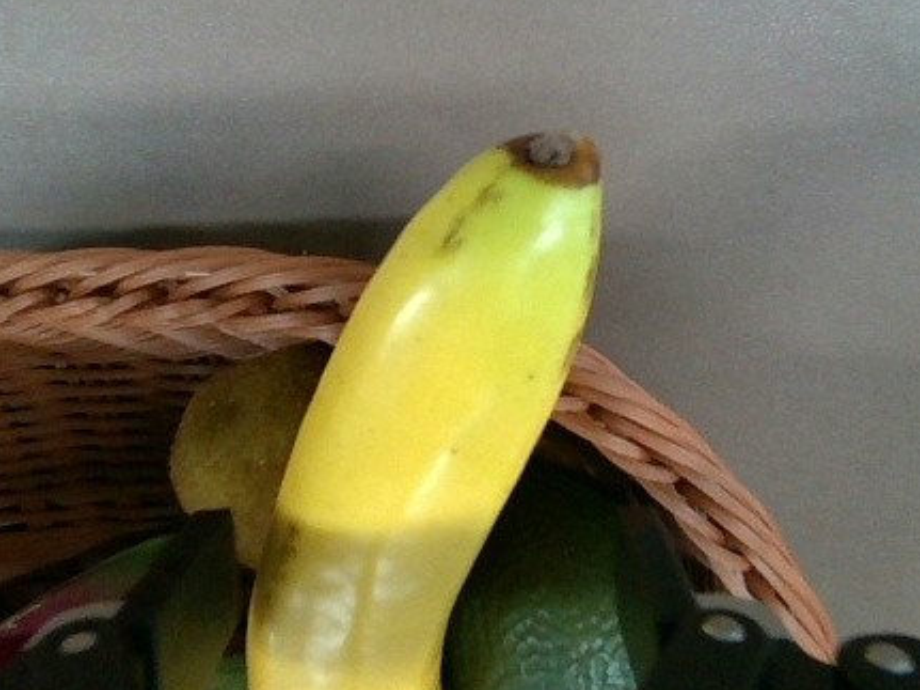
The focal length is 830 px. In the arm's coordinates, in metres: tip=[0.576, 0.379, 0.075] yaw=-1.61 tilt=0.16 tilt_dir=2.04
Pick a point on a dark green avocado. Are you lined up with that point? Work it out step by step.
Dark green avocado: at (560, 629)
Where the gripper would land: (424, 537)
Offset right in the image ≈ 0.027 m
Offset up in the image ≈ -0.022 m
Image right, in the arm's axes = (cos(yaw), sin(yaw)) = (cos(-1.61), sin(-1.61)) = (-0.039, -0.999)
Image up, in the arm's axes = (-sin(yaw), cos(yaw)) = (0.999, -0.039)
Move = offset right · image right + offset up · image up = 0.027 · (-0.039, -0.999) + (-0.022) · (0.999, -0.039) = (-0.023, -0.026) m
New position = tip + move = (0.576, 0.379) + (-0.023, -0.026) = (0.553, 0.353) m
Length of the move = √((-0.023)² + (-0.026)²) = 0.035 m
Lined up (within 0.02 m)? 0.035 ≥ 0.02, so no
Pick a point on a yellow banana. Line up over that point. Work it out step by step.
Yellow banana: at (432, 426)
Where the gripper would land: (424, 537)
Offset right in the image ≈ 0.007 m
Offset up in the image ≈ 0.035 m
Image right, in the arm's axes = (cos(yaw), sin(yaw)) = (cos(-1.61), sin(-1.61)) = (-0.039, -0.999)
Image up, in the arm's axes = (-sin(yaw), cos(yaw)) = (0.999, -0.039)
Move = offset right · image right + offset up · image up = 0.007 · (-0.039, -0.999) + 0.035 · (0.999, -0.039) = (0.035, -0.008) m
New position = tip + move = (0.576, 0.379) + (0.035, -0.008) = (0.611, 0.371) m
Length of the move = √(0.035² + (-0.008)²) = 0.036 m
Lined up before moving (within 0.02 m)? 0.036 ≥ 0.02, so no
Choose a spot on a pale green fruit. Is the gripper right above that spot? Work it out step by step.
Pale green fruit: at (238, 436)
Where the gripper would land: (424, 537)
Offset right in the image ≈ -0.045 m
Offset up in the image ≈ 0.011 m
Image right, in the arm's axes = (cos(yaw), sin(yaw)) = (cos(-1.61), sin(-1.61)) = (-0.039, -0.999)
Image up, in the arm's axes = (-sin(yaw), cos(yaw)) = (0.999, -0.039)
Move = offset right · image right + offset up · image up = -0.045 · (-0.039, -0.999) + 0.011 · (0.999, -0.039) = (0.013, 0.045) m
New position = tip + move = (0.576, 0.379) + (0.013, 0.045) = (0.589, 0.424) m
Length of the move = √(0.013² + 0.045²) = 0.047 m
Lined up (within 0.02 m)? 0.047 ≥ 0.02, so no
